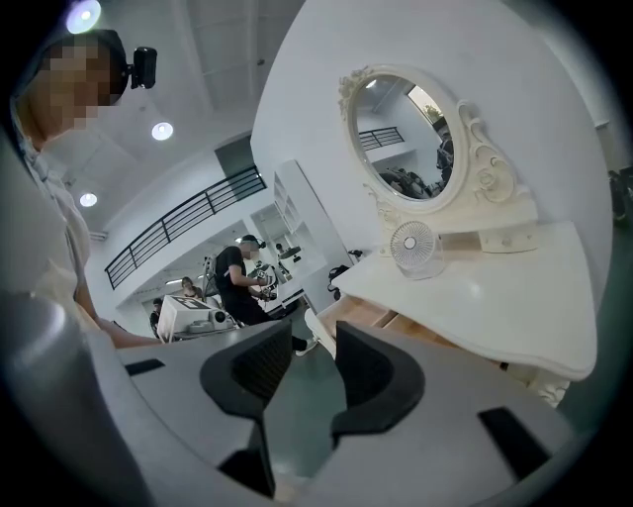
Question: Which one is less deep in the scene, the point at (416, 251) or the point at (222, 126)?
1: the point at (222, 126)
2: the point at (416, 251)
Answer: 2

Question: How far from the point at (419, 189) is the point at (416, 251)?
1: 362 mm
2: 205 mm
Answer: 1

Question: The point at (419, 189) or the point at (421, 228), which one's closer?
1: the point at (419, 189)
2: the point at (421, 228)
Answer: 2

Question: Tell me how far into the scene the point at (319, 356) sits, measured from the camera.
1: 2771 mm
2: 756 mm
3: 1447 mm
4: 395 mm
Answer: 3

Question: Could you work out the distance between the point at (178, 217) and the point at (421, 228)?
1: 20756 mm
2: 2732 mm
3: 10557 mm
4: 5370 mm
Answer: 4

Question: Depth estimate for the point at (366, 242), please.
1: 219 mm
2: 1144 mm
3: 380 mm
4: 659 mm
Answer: 2

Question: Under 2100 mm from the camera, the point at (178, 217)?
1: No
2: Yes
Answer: 1

